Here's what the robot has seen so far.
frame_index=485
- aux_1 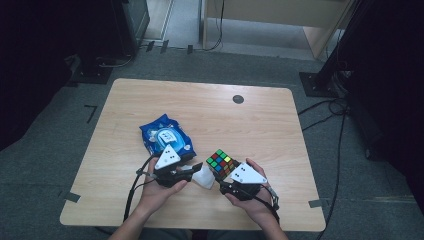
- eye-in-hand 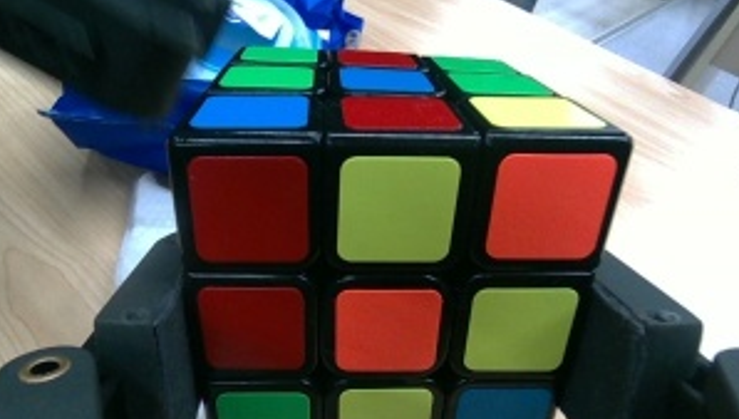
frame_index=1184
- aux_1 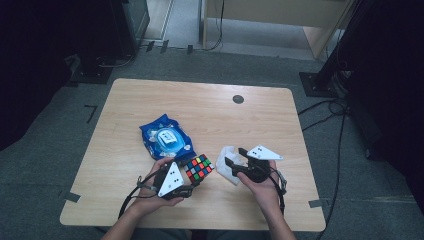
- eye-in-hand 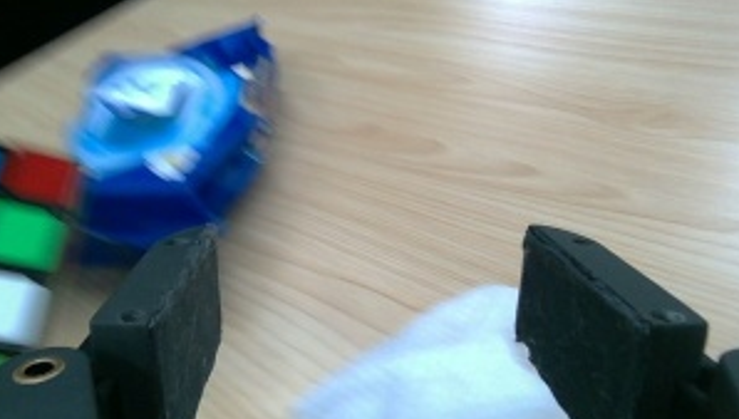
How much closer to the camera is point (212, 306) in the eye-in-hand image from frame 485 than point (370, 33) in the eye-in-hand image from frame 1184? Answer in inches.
12.9in

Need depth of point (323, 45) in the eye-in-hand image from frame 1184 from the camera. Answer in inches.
roughly 15.7in

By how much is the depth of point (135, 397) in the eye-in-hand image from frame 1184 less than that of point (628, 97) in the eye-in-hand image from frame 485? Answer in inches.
14.0in

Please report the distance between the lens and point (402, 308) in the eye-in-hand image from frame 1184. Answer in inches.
roughly 8.5in

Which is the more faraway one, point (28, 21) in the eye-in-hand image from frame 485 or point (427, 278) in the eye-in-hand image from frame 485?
point (28, 21) in the eye-in-hand image from frame 485

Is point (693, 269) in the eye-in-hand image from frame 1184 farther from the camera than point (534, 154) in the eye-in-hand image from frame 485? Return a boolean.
true

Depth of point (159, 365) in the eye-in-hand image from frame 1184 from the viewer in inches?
roughly 2.7in

